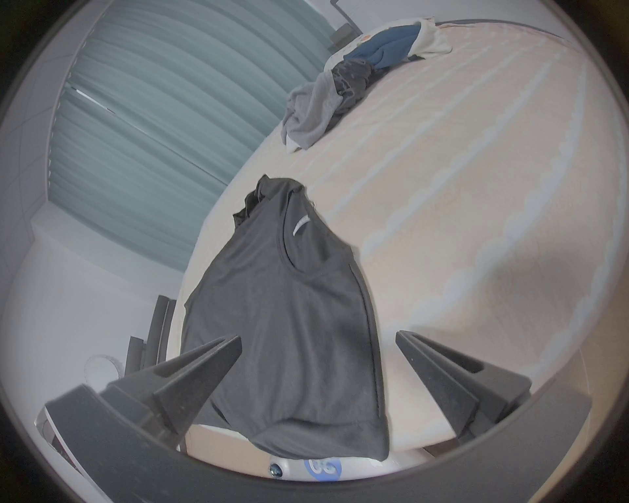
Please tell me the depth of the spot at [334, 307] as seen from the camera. Maybe 14.3 centimeters.
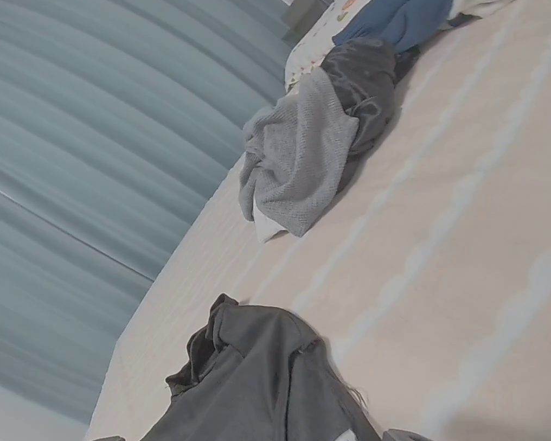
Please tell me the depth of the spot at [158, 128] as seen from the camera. Maybe 138.2 centimeters.
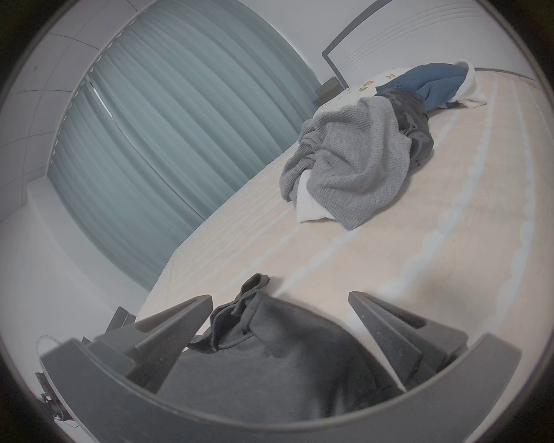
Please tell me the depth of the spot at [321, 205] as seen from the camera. Maybe 17.8 centimeters.
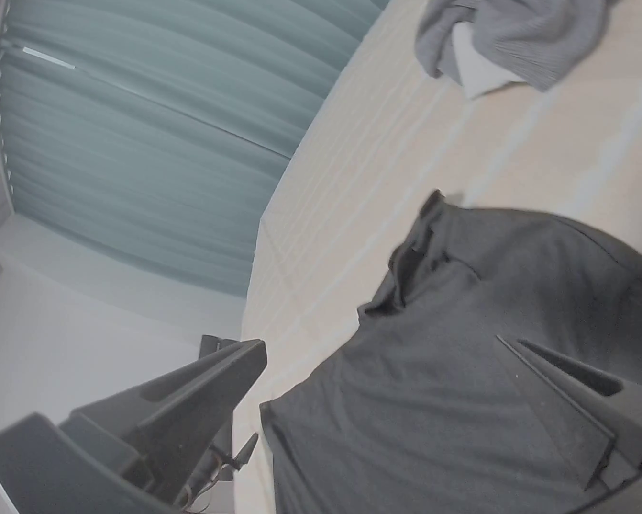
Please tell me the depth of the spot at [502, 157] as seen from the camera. Maybe 15.8 centimeters.
